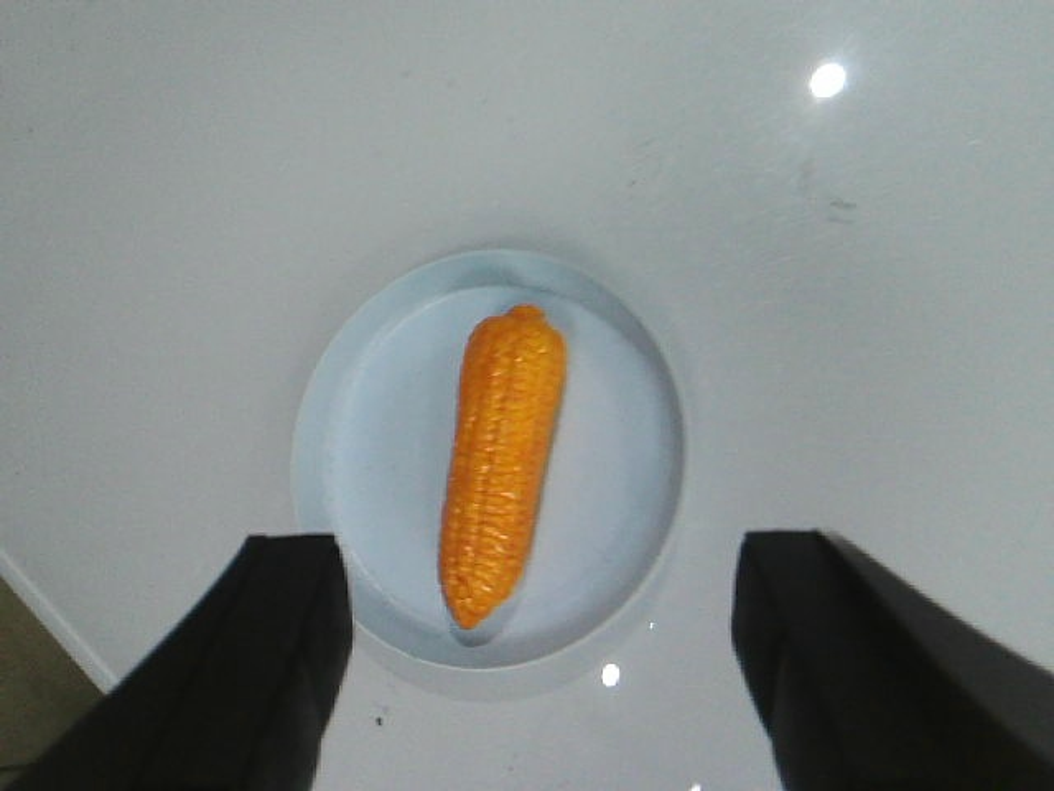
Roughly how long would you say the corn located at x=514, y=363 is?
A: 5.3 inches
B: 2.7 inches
A
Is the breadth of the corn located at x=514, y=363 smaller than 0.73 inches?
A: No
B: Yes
A
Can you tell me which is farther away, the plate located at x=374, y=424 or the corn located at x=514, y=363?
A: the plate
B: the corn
A
